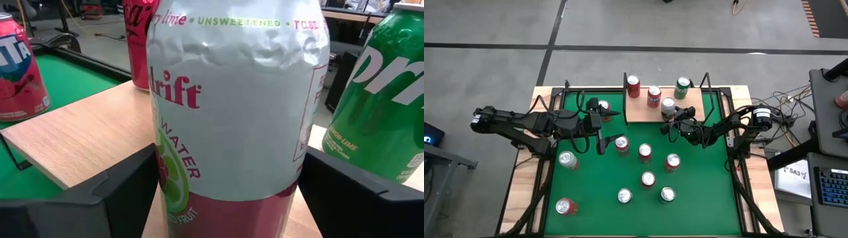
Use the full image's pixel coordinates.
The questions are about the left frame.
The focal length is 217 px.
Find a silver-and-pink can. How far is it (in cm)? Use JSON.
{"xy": [228, 113], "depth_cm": 6.1}
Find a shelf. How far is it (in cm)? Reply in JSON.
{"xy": [80, 138], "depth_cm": 19.3}
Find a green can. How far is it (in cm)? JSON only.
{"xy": [381, 99], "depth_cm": 13.7}
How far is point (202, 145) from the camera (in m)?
0.07
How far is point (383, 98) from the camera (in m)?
0.14
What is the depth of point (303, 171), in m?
0.10
